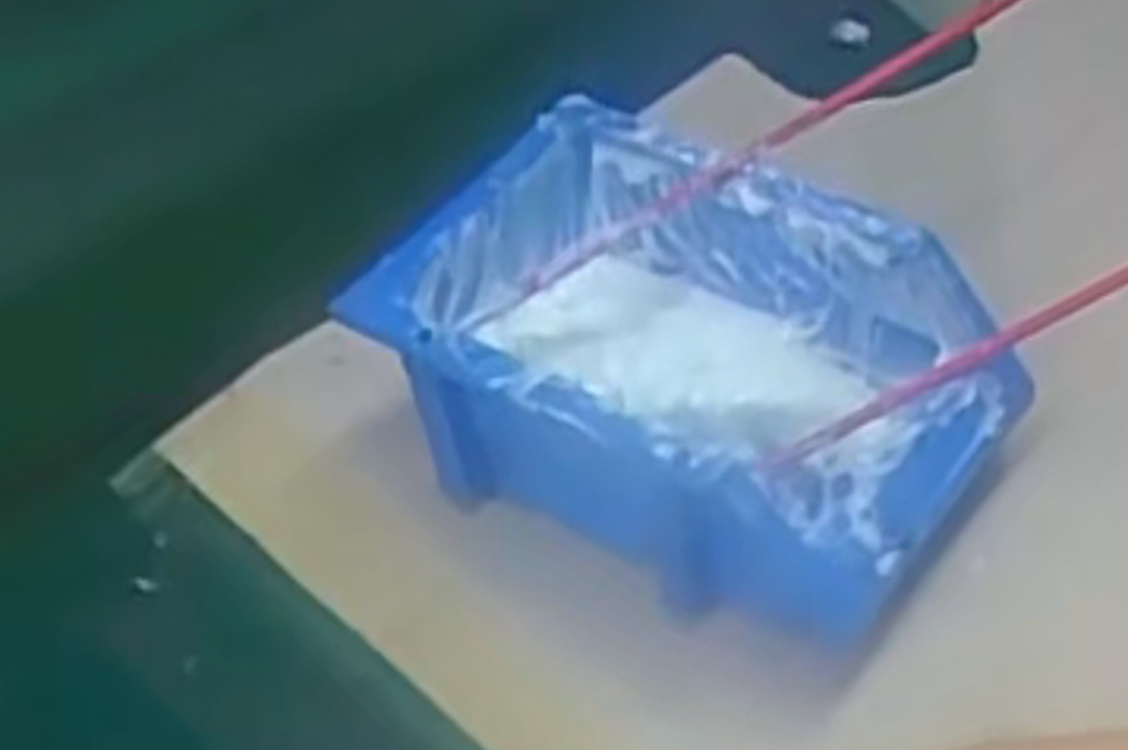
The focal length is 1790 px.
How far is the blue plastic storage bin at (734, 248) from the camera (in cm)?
55.8
